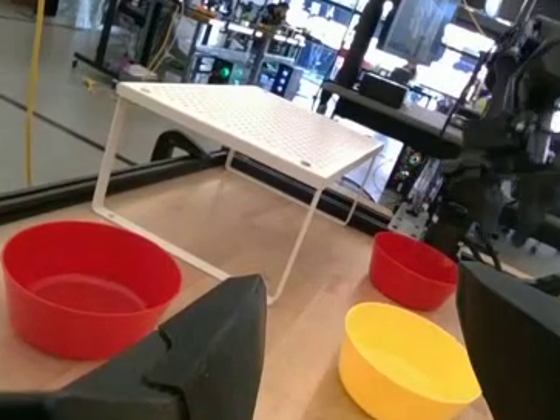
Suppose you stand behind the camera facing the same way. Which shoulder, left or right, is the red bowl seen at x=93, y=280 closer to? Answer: left
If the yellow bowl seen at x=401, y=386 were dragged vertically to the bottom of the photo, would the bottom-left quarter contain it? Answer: no
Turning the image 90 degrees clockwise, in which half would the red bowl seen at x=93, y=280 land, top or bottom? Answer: top
